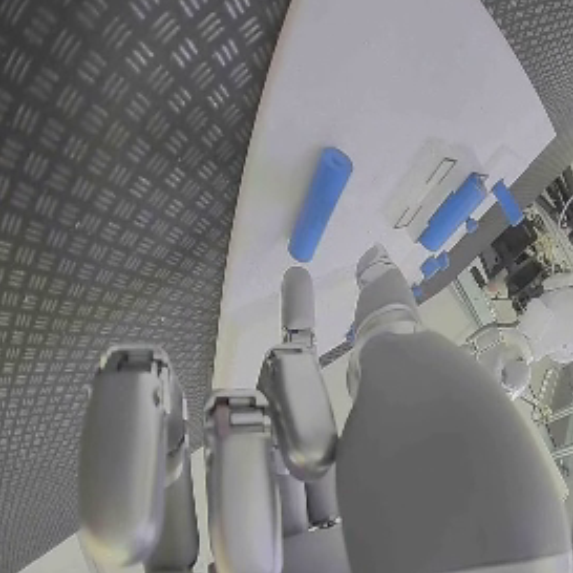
Looking at this photo, what's the depth of point (196, 181)?
approximately 4.2 inches
distance camera the peg at (322, 204)
approximately 4.9 inches
does point (529, 227) sit closer to the lens than the board at (364, 45) does
no
Depth-wise, which is further back, point (276, 231) or point (422, 255)?
point (422, 255)
Is the gap between the camera and point (129, 244) smaller than 7 inches?
yes
the depth at point (372, 206)?
approximately 7.0 inches
Camera-to-point (345, 250) range?
approximately 8.0 inches
how far between point (422, 255) and point (372, 206)
approximately 7.0 inches
